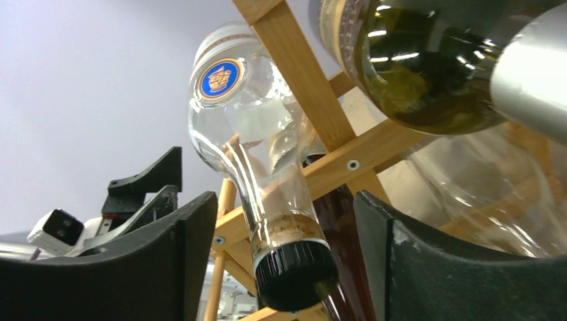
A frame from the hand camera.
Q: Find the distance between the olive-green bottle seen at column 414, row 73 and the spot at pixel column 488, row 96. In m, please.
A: 0.025
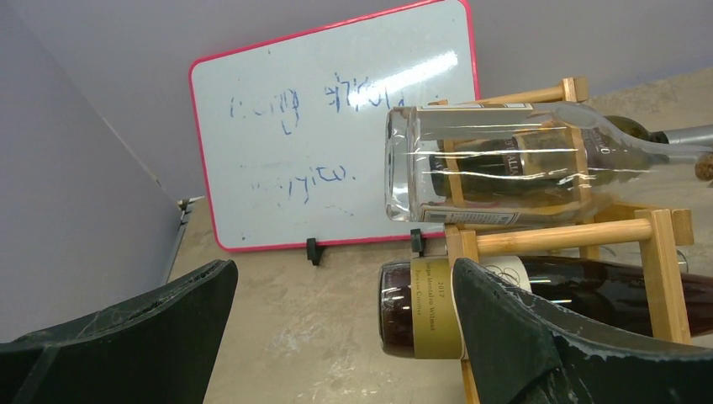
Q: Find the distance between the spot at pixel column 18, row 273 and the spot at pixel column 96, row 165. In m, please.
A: 0.211
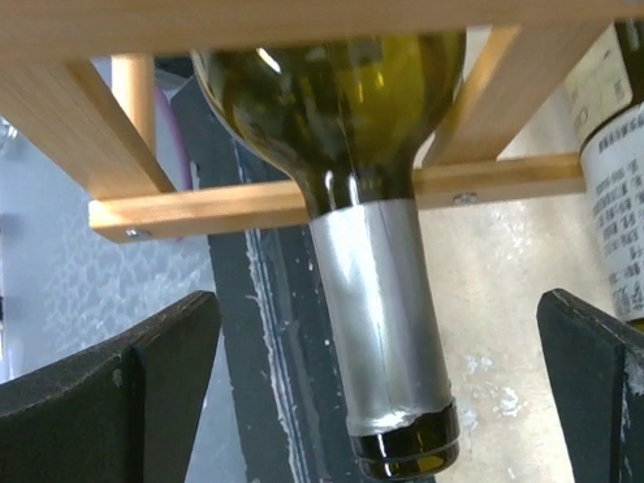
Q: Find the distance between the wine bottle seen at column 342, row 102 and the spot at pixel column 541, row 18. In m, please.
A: 0.053
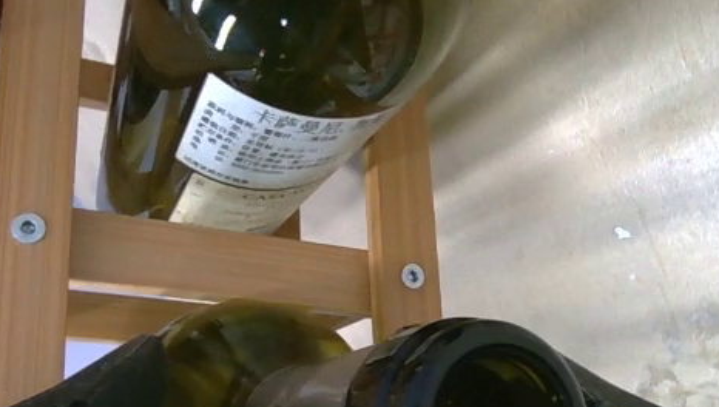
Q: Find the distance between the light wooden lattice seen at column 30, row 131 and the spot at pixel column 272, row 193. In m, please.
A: 0.063
